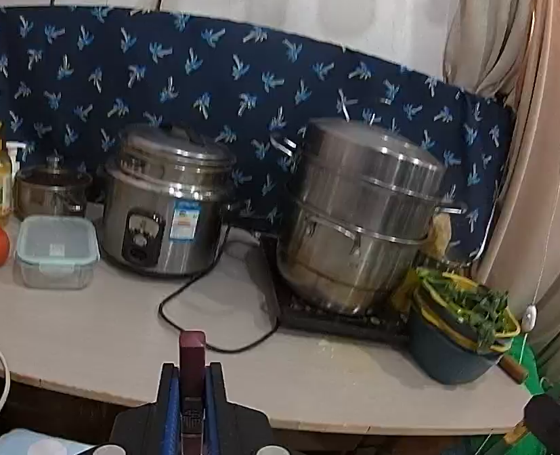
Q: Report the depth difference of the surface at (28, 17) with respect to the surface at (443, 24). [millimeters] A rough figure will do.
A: -291 millimeters
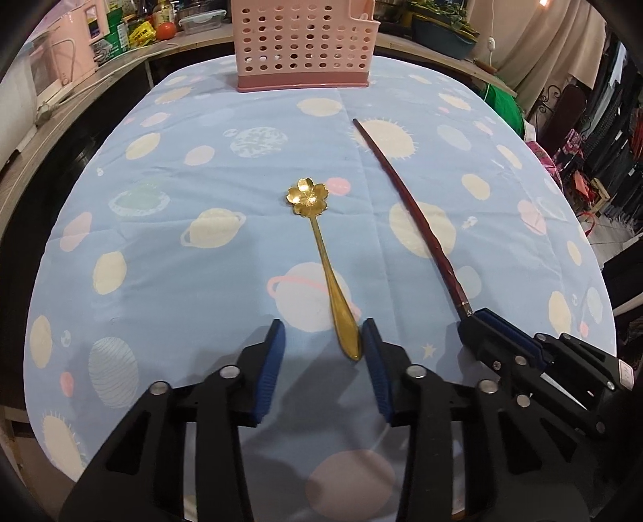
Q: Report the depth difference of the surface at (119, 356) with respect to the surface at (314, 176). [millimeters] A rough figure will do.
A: -77 millimeters
